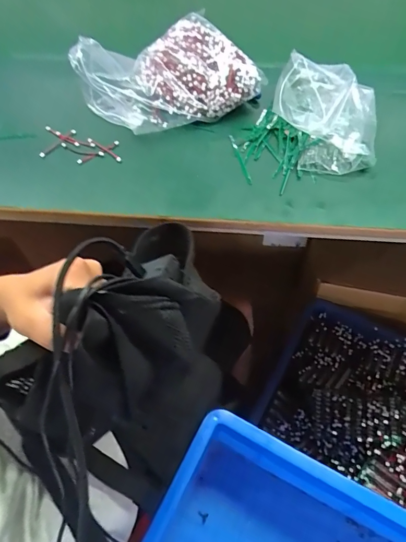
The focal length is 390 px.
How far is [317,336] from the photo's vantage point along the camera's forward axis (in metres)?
0.80

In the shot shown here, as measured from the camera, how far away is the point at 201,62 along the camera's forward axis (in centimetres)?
50.1

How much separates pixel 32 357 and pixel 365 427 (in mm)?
530

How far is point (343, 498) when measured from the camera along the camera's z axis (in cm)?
52.4

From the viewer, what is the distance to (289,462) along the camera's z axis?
51.4 centimetres

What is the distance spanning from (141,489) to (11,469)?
144mm

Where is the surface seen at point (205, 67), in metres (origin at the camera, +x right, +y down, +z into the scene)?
(0.003, -0.262, 0.501)

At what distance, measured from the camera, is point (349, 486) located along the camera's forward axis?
0.49 meters

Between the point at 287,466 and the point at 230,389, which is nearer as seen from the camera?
the point at 287,466

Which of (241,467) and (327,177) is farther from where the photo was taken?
(241,467)

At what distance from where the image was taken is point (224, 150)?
49.4cm

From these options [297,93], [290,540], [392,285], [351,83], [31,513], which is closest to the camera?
[31,513]

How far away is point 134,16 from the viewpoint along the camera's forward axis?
81.0 centimetres

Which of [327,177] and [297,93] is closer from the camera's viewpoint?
[327,177]

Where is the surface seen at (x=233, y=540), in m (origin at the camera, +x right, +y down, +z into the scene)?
(0.045, 0.399, 0.577)

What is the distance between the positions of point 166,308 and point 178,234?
0.356 feet

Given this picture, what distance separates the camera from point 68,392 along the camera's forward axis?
0.25m

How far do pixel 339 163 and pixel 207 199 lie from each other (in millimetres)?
164

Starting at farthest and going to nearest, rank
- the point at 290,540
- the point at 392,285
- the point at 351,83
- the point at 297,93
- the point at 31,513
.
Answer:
the point at 392,285 > the point at 290,540 > the point at 297,93 > the point at 351,83 > the point at 31,513

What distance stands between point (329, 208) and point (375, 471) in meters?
0.47

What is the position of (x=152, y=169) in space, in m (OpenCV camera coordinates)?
(-0.064, -0.128, 0.489)

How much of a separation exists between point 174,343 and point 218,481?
429 mm

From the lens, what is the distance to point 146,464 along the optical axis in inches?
18.17
